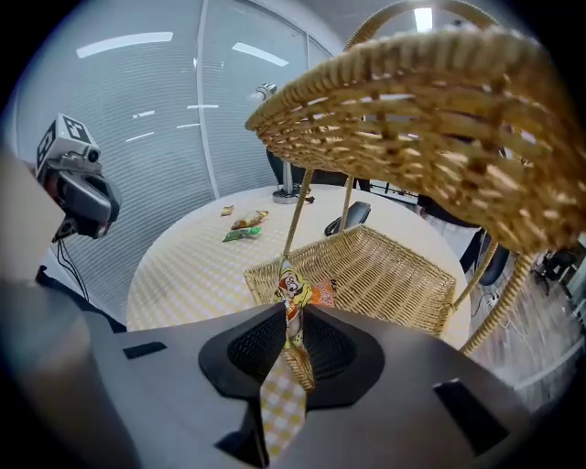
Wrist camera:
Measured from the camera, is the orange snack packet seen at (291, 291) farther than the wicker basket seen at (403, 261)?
No

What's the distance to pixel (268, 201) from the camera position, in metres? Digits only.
0.601

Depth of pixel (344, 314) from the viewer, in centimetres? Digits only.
8.0

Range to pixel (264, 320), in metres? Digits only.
0.080

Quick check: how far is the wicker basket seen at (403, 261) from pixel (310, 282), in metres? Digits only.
0.174

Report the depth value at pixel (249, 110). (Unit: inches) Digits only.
30.3

